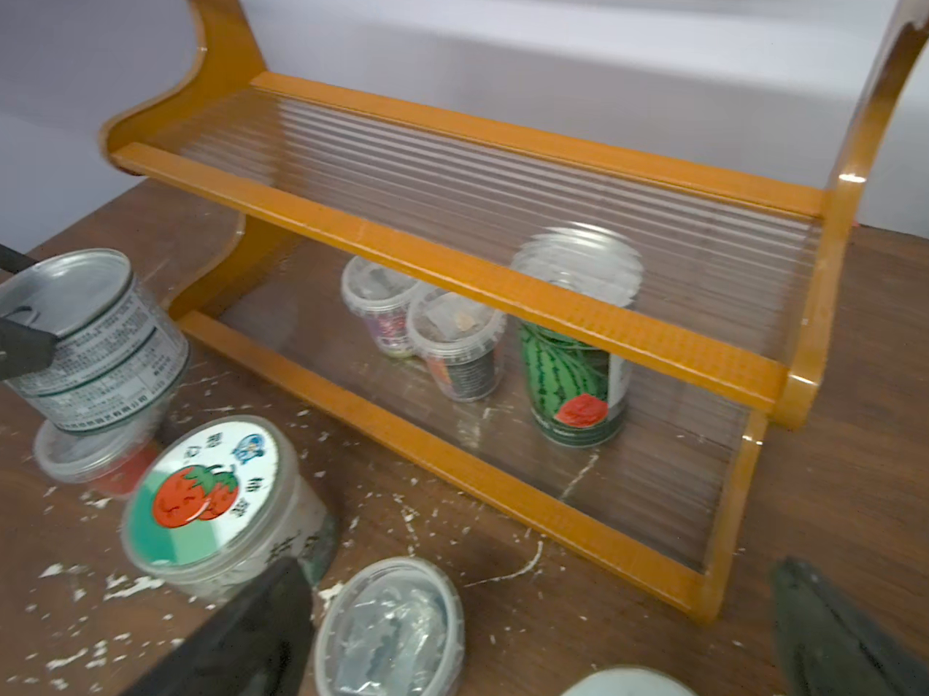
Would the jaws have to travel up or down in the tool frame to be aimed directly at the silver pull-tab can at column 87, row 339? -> down
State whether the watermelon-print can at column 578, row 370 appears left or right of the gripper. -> right
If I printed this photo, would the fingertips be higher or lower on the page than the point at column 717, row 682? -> higher
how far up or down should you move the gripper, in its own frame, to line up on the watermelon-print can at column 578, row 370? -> 2.6 inches down
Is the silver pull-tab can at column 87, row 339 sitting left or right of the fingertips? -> left
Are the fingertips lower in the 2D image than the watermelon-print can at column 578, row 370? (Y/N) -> Y
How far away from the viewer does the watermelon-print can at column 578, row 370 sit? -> 11.1 inches
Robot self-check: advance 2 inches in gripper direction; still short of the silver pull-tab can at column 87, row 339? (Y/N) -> Y
